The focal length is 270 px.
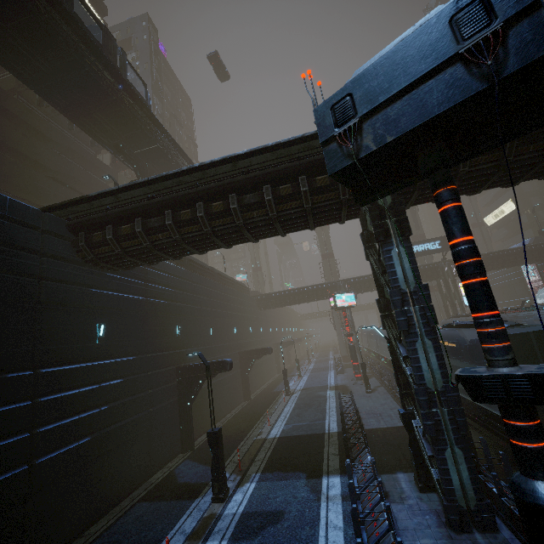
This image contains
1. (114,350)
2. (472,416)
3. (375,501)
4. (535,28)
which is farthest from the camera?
(114,350)

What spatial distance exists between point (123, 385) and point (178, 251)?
696cm

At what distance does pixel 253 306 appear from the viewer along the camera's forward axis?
38.6 metres

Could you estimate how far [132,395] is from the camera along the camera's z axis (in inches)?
534

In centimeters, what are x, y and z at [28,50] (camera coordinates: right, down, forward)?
(-1357, -1234, 1516)

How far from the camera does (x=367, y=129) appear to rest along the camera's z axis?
3.86 m

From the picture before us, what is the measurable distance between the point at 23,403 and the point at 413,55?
43.2 feet

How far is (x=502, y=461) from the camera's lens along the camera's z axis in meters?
8.40

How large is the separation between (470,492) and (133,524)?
11.2 meters

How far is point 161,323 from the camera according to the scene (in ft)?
56.1

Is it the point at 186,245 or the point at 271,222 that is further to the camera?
the point at 186,245

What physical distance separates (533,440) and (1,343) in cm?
1271

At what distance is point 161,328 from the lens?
1692 centimetres

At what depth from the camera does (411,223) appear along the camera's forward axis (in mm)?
47469

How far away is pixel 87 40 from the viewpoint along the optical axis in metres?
15.8

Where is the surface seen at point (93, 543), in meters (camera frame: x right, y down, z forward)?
(-6.05, 9.18, 9.20)

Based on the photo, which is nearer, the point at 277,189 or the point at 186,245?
the point at 277,189

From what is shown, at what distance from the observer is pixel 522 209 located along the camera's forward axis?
180 ft

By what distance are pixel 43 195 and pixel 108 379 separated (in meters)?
18.9

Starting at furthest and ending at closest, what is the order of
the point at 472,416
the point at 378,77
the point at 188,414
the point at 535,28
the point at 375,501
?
1. the point at 188,414
2. the point at 472,416
3. the point at 375,501
4. the point at 378,77
5. the point at 535,28

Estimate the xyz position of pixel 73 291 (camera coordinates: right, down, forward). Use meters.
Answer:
(-8.21, 0.79, 11.26)

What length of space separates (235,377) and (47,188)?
23417mm

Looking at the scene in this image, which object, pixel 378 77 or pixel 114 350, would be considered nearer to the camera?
pixel 378 77
